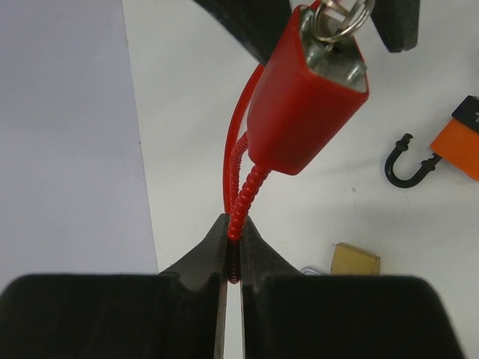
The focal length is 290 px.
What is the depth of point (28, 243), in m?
0.480
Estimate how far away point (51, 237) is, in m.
0.502
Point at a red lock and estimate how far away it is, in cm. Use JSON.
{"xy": [311, 87], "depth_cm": 5.9}
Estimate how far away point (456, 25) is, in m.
0.206
